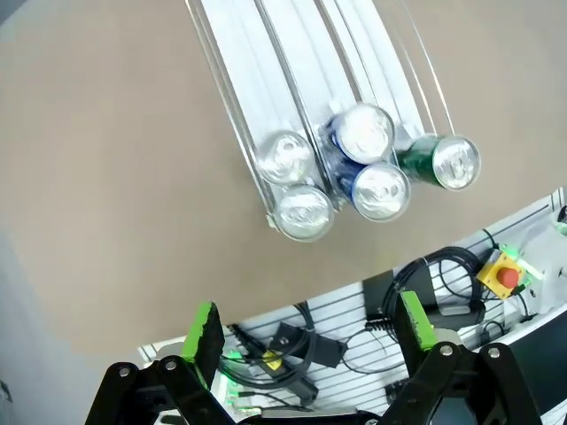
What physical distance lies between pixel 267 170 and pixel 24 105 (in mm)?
460

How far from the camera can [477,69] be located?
0.368m

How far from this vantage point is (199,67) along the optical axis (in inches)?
14.96

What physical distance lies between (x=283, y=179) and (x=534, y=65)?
1.519 feet

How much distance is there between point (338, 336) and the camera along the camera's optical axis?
621 mm

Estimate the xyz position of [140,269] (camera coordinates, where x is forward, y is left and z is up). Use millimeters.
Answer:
(443, 213, -79)

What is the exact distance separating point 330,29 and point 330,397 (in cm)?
72.8

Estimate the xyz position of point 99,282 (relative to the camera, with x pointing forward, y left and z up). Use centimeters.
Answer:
(45.1, 29.5, -10.4)

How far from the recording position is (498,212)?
41.3 centimetres

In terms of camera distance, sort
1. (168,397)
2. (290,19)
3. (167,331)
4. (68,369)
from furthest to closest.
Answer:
(68,369)
(167,331)
(290,19)
(168,397)

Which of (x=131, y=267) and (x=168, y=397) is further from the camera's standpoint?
(x=131, y=267)

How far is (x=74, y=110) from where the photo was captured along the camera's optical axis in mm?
393

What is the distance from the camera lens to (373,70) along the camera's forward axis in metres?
0.370

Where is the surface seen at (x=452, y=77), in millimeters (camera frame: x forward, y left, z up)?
(373, -234, 193)

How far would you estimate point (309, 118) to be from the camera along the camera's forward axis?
1.260 feet

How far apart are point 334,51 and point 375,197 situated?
0.217 meters

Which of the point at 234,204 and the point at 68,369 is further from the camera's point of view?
the point at 68,369

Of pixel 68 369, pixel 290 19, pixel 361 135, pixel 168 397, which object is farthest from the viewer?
pixel 68 369

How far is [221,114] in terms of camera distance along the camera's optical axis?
0.393m

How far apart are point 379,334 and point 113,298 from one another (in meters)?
0.512

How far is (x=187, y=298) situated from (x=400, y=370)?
0.505 metres

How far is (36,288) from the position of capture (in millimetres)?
462

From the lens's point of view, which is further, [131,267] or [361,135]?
[131,267]
